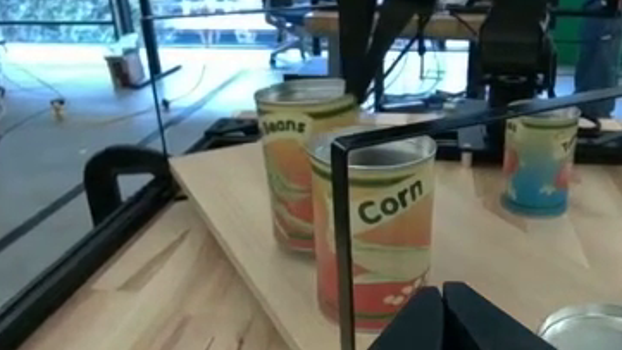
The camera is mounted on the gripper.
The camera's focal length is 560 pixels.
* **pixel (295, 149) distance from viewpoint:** 0.35 m
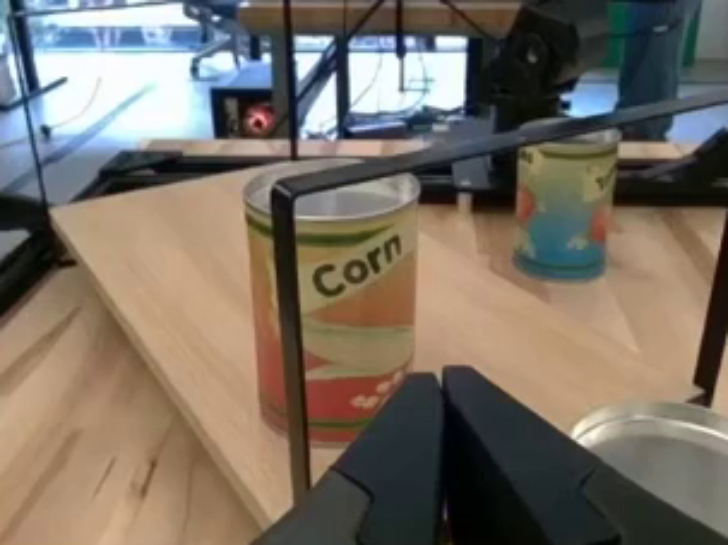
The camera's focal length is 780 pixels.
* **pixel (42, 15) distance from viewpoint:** 3.68 m
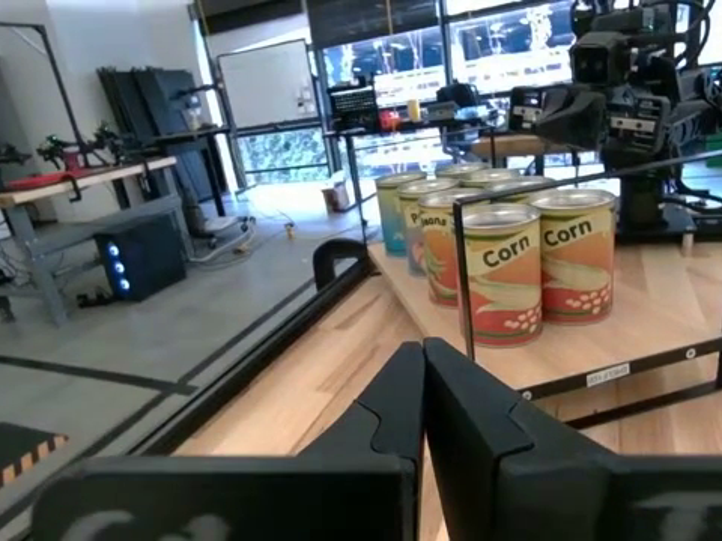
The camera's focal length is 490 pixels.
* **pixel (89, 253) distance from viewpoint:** 3.59 m
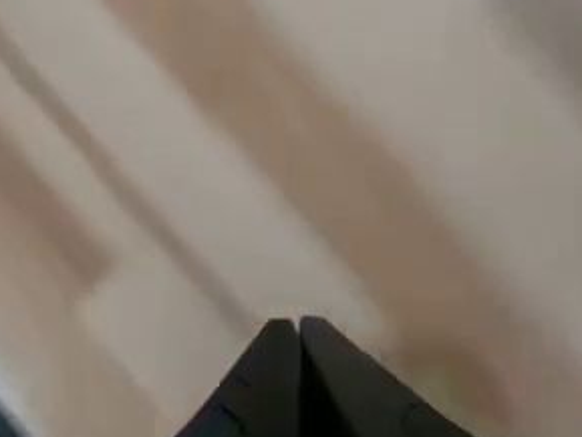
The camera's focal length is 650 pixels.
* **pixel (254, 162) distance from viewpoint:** 0.22 m
